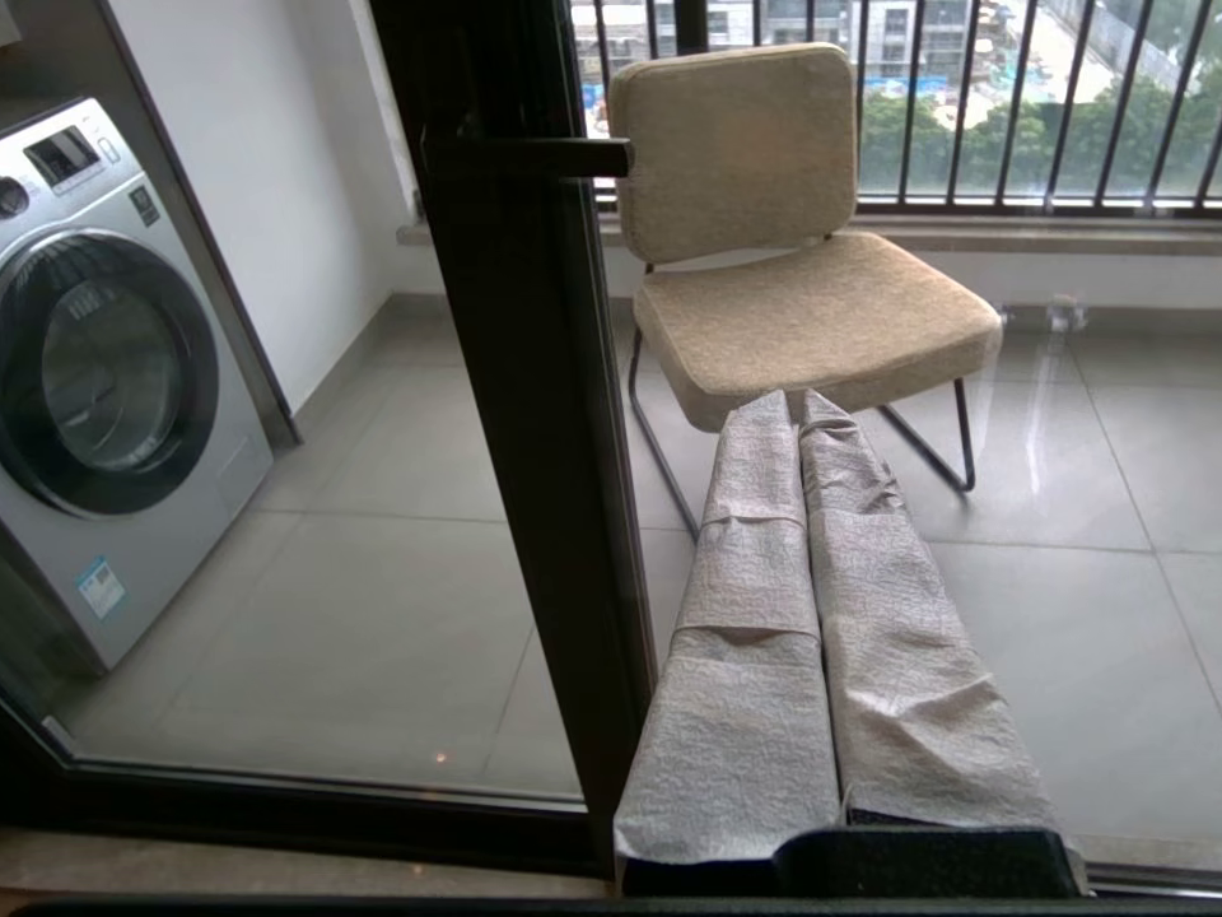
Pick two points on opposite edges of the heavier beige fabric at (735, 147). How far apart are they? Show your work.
Physical size ~ 37.5 cm
Edges: (724, 52), (748, 247)
Size in the image = sqrt((748 - 724)**2 + (247 - 52)**2) = 196 px
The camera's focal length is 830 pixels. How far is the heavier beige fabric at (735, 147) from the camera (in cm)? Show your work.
Depth = focal length * physical size / size in the image = 830 * 37.5 / 196 = 158.8 cm
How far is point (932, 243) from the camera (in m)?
2.03
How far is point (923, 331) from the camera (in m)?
1.49
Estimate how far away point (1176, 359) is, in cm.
198.7
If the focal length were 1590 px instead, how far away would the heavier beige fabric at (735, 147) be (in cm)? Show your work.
Depth = focal length * physical size / size in the image = 1590 * 37.5 / 196 = 304.2 cm
